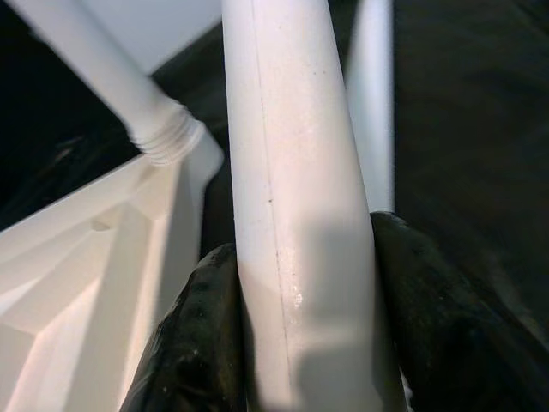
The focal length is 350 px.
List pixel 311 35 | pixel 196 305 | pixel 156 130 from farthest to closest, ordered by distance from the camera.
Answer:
1. pixel 156 130
2. pixel 311 35
3. pixel 196 305

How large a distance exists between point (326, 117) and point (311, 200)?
25mm

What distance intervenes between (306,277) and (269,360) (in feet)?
0.06

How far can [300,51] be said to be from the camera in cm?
9.9

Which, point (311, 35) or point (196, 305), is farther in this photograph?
point (311, 35)

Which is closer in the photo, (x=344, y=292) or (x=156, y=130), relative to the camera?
(x=344, y=292)

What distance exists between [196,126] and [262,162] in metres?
0.20

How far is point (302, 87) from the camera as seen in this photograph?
9.4 cm

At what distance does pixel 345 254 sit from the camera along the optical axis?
0.07m

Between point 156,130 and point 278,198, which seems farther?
point 156,130

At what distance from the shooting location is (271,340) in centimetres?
7.1

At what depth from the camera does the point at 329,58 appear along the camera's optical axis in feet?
0.33

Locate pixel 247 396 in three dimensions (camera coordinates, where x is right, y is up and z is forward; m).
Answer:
(-0.006, -0.042, 0.074)

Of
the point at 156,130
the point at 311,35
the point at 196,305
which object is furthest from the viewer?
the point at 156,130

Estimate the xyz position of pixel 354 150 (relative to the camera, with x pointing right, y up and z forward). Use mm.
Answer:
(22, 14, 94)

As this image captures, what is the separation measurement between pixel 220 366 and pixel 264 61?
0.08m

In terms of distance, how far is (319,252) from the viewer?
7.4 centimetres

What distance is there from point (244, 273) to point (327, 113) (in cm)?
4.6

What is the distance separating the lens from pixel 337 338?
0.07 meters

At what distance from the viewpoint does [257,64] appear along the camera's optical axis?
0.327 ft

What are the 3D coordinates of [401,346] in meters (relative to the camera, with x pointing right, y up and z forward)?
(0.026, -0.029, 0.070)

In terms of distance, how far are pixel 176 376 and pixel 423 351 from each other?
43 mm

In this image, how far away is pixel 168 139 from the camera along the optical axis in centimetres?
25.6
